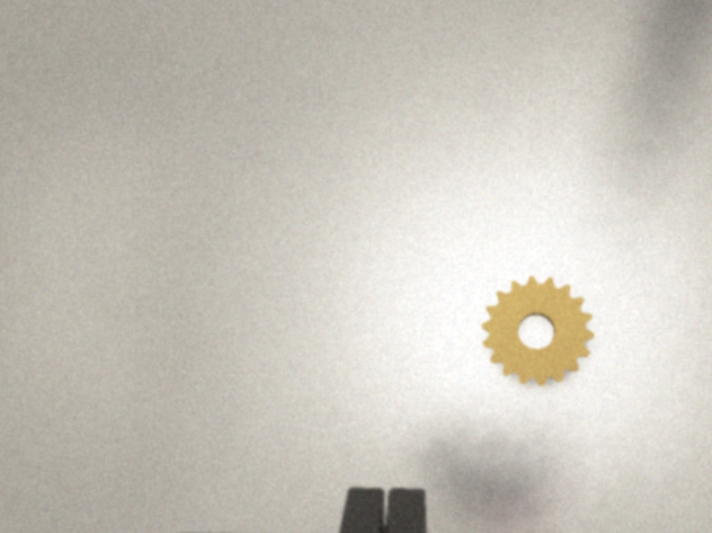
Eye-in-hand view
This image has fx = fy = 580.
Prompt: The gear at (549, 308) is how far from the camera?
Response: 8.4 inches

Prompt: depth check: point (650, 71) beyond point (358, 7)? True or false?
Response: false

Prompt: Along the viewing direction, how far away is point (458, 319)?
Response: 9.2 inches

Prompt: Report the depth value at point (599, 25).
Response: 9.4 inches

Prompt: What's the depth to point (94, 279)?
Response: 11.3 inches

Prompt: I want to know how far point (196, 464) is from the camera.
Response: 10.1 inches

